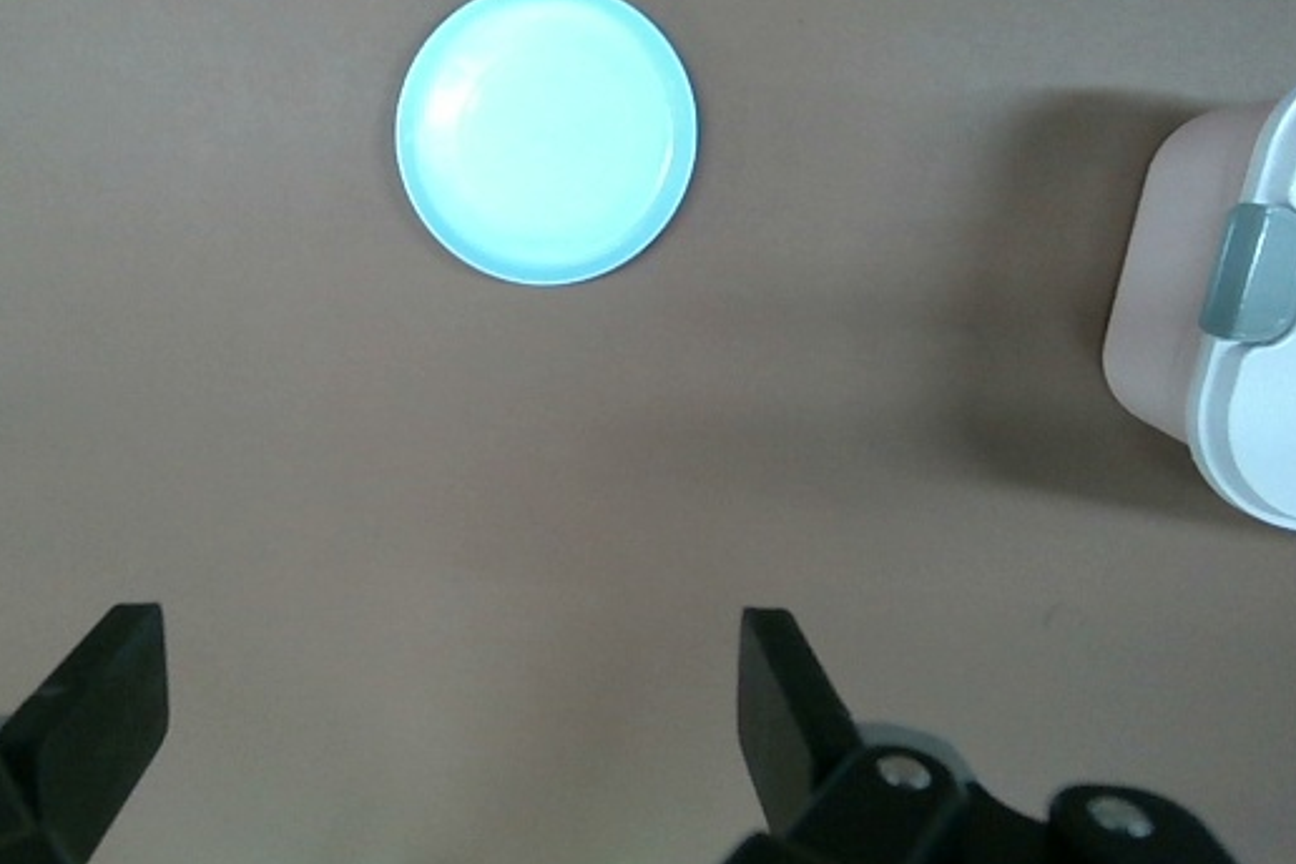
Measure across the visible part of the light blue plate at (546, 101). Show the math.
True span ~ 18.3 cm
Edges: (398, 133), (694, 133)
Span in pixels = 694 - 398 = 296 px
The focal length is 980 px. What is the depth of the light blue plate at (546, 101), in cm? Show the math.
Distance from the camera = focal length * true span / span in pixels = 980 * 18.3 / 296 = 60.6 cm
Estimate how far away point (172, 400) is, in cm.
65.2
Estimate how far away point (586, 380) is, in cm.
63.6
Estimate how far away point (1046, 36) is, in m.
0.593
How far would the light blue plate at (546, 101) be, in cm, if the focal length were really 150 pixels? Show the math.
Distance from the camera = focal length * true span / span in pixels = 150 * 18.3 / 296 = 9.3 cm
